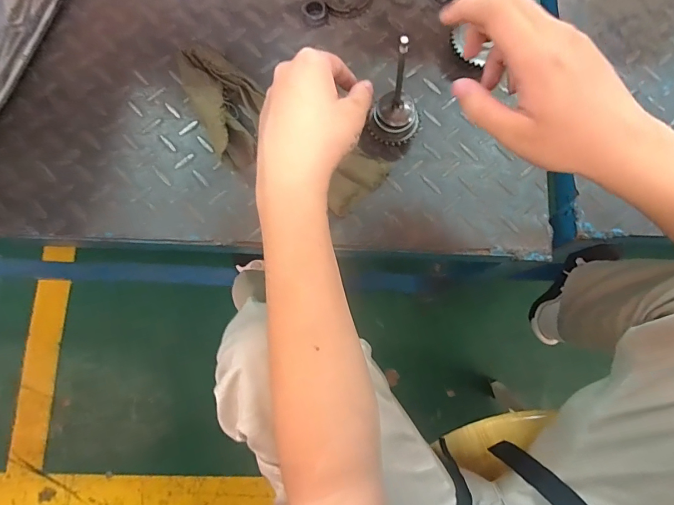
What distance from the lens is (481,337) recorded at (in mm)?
953

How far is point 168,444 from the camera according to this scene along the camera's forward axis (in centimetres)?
103.2

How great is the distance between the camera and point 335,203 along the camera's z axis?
0.380 m

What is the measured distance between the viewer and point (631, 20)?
412 millimetres

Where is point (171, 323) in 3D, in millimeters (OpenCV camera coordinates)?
(-402, 175, 1017)

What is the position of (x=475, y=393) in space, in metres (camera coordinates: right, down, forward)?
(0.363, 0.366, 0.982)

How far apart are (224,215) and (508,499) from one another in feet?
1.574

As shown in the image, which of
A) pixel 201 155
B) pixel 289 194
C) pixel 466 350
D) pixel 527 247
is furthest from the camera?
pixel 466 350

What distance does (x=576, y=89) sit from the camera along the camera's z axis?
22.0 centimetres

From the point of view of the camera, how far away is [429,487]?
1.379 ft

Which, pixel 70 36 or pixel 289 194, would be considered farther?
pixel 70 36

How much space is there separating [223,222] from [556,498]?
492 millimetres

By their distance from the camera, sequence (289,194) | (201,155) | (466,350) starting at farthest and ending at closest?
(466,350) > (201,155) > (289,194)

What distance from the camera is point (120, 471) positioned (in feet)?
3.466

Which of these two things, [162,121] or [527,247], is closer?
[527,247]

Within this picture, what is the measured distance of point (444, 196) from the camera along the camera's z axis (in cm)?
39.6

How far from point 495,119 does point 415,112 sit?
14.6 cm

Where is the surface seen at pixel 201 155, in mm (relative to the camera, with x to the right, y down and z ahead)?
(-140, -103, 430)

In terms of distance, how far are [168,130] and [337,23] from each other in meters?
0.221

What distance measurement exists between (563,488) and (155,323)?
92.9cm

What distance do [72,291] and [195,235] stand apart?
2.792ft

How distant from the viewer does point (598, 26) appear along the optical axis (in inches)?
16.37

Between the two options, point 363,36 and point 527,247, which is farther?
point 363,36
